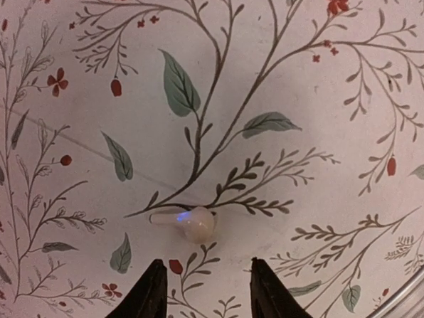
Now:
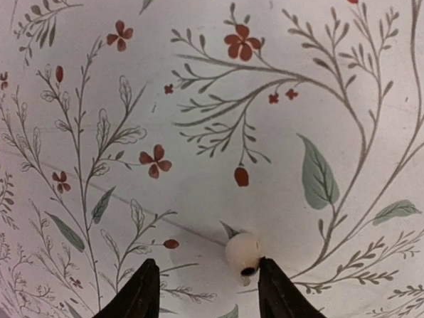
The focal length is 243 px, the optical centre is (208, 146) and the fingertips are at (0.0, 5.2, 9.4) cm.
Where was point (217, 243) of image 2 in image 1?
[100, 155]
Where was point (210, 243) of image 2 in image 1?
[94, 156]
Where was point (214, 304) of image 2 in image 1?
[106, 234]
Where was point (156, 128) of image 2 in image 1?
[60, 55]
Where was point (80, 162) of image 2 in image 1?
[8, 92]
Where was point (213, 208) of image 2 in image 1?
[96, 119]
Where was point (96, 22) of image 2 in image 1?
out of view
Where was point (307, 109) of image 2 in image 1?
[166, 29]
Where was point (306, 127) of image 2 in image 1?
[165, 43]
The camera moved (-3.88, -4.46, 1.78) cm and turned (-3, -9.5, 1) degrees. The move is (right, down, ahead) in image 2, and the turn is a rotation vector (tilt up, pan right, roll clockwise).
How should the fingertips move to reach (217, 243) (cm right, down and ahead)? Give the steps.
In image 1: (100, 155)
Lens distortion: small
With the camera's turn undone = (100, 155) rotated by (3, 9.5, -1) degrees = (145, 144)
Shift in y = 144 - 243 = -99 px
Pixels from centre = 144 - 146 = -2 px
Depth = (focal length * move down - pixels from centre * move ahead) / shift = (243 * (-4.46) - (-2) * 1.78) / (-99) = (-1083.78 - (-3.56)) / (-99) = -1080.22 / (-99) = 10.9 cm
Right of the camera ≈ 0.4 cm
Down from the camera ≈ 4.6 cm
From the fingertips = (right, down, depth) - fingertips = (0.4, 4.6, 10.9) - (0.0, 5.2, 9.4) = (0.4, -0.6, 1.5) cm
Would closing now pinch that exact spot? no
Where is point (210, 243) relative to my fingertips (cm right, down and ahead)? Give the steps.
In image 1: (94, 156)
Lens distortion: significant, but it mostly cancels in the depth
With the camera's turn undone = (94, 156) rotated by (3, 9.5, -1) degrees = (140, 145)
Shift in y = 145 - 243 = -98 px
Pixels from centre = 145 - 146 = -1 px
Depth = (focal length * move down - pixels from centre * move ahead) / shift = (243 * (-4.46) - (-1) * 1.78) / (-98) = (-1083.78 - (-1.78)) / (-98) = -1082 / (-98) = 11.0 cm
Right of the camera ≈ 0.1 cm
Down from the camera ≈ 4.6 cm
From the fingertips = (right, down, depth) - fingertips = (0.1, 4.6, 11.0) - (0.0, 5.2, 9.4) = (0.1, -0.6, 1.6) cm
Would closing now pinch that exact spot? no
